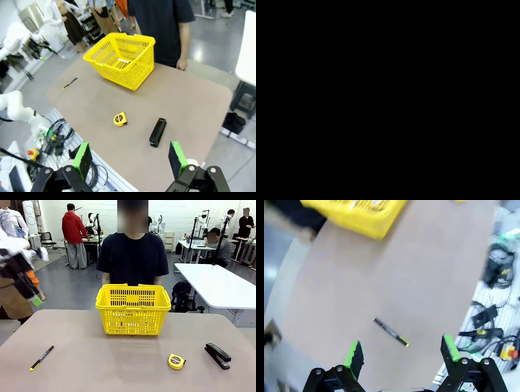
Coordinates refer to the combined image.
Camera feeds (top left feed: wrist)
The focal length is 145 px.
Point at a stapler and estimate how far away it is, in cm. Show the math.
Location: (158, 131)
Endpoints: (152, 146), (162, 118)
Size in the image = √((162 − 152)² + (146 − 118)²) = 30 px
Real size ≈ 12.1 cm
Distance from the camera = focal length × real size ÷ size in the image = 145 × 12.1 ÷ 30 = 58.5 cm
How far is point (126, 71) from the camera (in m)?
0.605
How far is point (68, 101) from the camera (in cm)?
90.7
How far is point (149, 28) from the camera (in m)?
0.854
